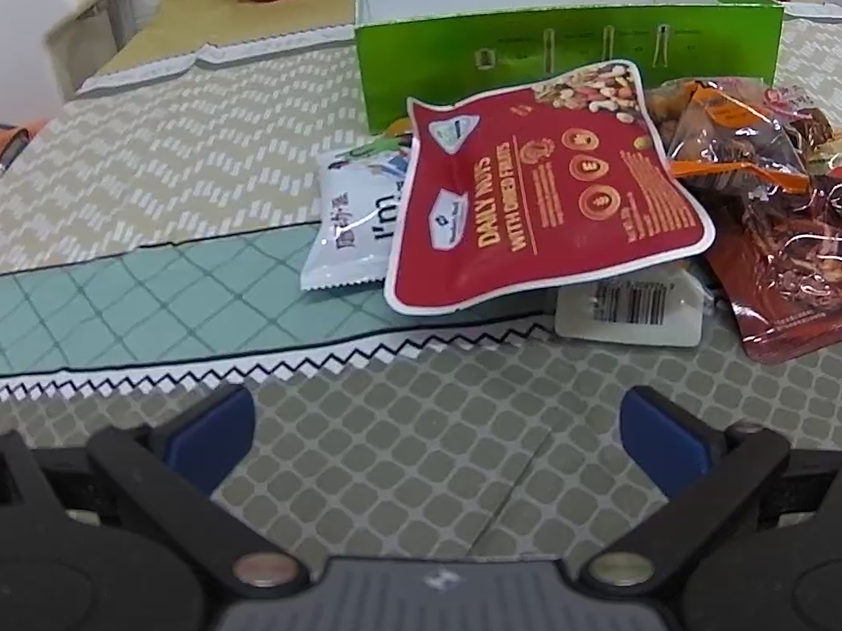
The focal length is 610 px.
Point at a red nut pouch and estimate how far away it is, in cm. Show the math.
Pixel: (548, 183)
Edges: (401, 212), (663, 155)
Size in the image = √((663 − 401)² + (212 − 155)²) = 268 px
Physical size ≈ 10.8 cm
Depth = focal length × physical size / size in the image = 610 × 10.8 / 268 = 24.6 cm
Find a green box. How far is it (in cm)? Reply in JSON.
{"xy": [448, 28], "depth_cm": 32.6}
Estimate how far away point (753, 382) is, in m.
0.195
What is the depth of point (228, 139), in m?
0.377
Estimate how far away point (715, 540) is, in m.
0.066
